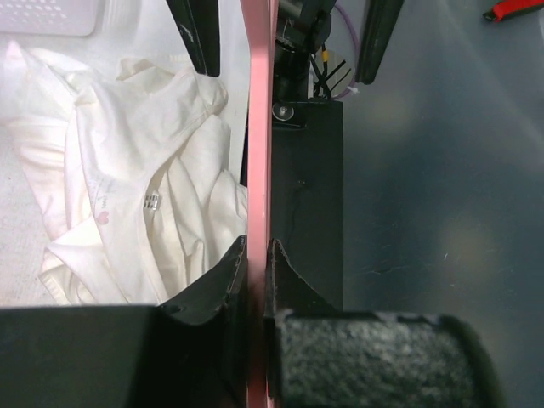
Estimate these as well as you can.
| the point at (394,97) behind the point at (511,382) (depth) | 110 mm. |
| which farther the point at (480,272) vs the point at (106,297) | The point at (480,272). |
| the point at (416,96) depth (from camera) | 509 mm. |
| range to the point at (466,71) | 540 mm. |
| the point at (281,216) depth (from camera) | 417 mm. |
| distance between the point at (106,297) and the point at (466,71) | 605 mm. |
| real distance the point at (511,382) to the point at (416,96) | 401 mm. |
